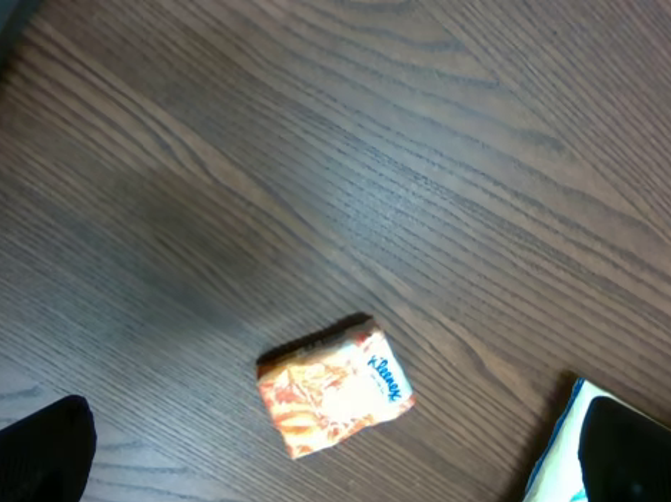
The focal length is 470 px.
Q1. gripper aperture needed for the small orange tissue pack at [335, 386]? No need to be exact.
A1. 7 centimeters or so.

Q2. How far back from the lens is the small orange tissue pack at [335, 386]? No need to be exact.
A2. I'd say 25 centimeters.

